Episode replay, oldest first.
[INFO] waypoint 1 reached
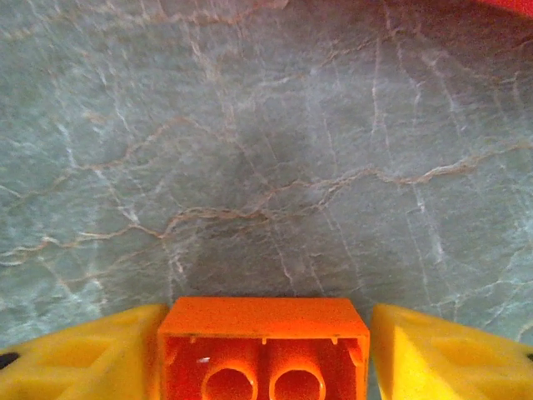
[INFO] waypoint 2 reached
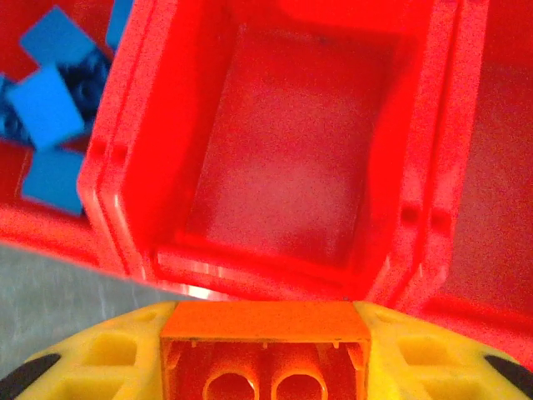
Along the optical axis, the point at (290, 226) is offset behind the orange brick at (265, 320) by 4.6 in.
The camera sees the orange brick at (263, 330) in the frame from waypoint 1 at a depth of 2.9 in.
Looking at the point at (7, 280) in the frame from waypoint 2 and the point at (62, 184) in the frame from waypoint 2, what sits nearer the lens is the point at (62, 184) in the frame from waypoint 2.
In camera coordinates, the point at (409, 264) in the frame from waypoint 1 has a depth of 3.8 in.
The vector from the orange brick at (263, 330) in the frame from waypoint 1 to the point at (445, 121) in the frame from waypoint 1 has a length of 3.0 in.
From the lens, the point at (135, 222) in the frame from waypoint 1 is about 3.6 in away.
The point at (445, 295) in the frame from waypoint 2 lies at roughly 7.1 in from the camera.
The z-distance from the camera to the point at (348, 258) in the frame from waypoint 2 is 7.3 in.
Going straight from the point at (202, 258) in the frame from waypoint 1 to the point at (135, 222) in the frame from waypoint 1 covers 0.8 in.
